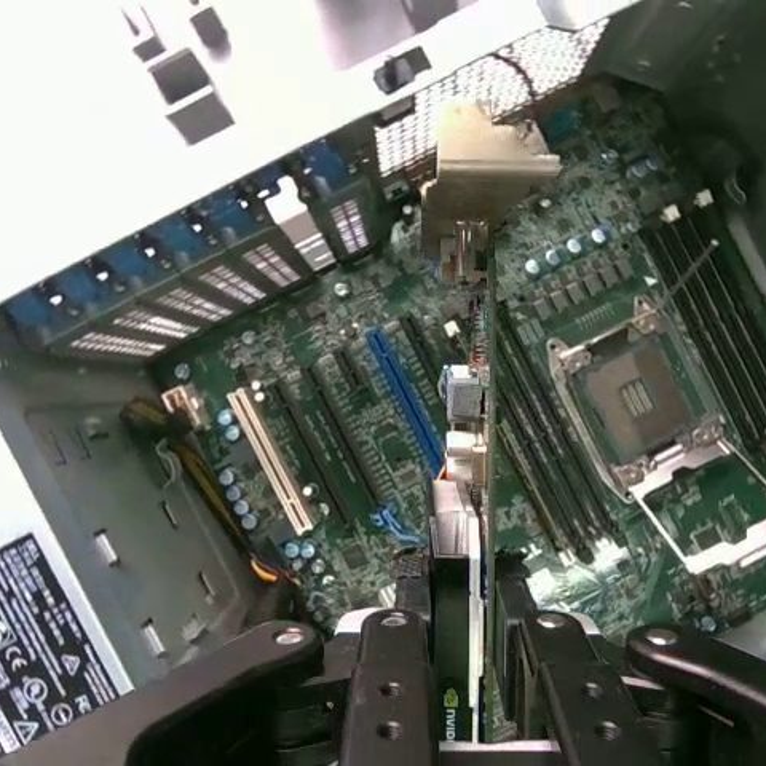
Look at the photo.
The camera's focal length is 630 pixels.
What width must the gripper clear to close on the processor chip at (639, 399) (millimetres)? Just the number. 46
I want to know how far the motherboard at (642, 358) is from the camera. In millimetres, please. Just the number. 351
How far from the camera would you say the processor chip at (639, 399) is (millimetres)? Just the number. 354
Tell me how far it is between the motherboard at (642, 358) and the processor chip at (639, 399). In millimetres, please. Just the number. 23
